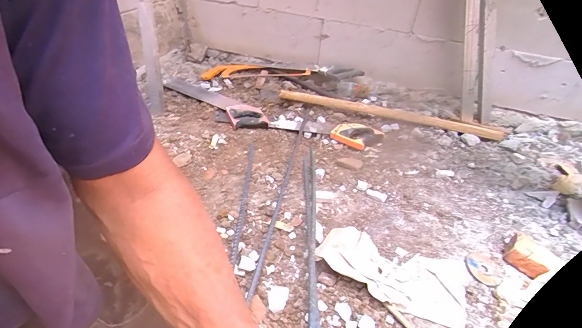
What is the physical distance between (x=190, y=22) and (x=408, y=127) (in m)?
1.00

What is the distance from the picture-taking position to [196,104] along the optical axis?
109.3cm

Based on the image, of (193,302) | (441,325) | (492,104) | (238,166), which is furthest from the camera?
(492,104)

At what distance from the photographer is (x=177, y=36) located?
1.32 m

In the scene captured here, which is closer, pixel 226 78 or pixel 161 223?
pixel 161 223

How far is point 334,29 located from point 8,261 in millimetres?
1164

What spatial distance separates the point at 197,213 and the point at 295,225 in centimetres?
44.8

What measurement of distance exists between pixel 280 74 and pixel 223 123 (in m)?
0.39

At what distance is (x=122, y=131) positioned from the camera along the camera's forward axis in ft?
0.78

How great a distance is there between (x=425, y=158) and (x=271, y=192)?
18.96 inches

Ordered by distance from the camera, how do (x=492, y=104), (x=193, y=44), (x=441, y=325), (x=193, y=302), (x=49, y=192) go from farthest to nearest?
1. (x=193, y=44)
2. (x=492, y=104)
3. (x=441, y=325)
4. (x=193, y=302)
5. (x=49, y=192)

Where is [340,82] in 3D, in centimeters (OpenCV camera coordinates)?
(18.9, -31.3, 117.2)

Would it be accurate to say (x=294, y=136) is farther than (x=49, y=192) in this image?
Yes

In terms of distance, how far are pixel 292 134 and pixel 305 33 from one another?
46.6 centimetres

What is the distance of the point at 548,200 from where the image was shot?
0.79 meters

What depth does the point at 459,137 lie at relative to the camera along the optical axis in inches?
39.53

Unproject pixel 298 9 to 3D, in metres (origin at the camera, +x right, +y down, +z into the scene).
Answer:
(0.030, -0.582, 1.156)

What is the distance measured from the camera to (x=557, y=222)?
0.75m

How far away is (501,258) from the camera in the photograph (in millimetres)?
646

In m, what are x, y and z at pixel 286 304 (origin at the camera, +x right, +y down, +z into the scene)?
(-0.008, 0.258, 0.563)

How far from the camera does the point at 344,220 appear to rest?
73.8 centimetres

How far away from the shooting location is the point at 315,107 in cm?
108.5

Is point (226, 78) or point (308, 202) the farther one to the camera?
point (226, 78)
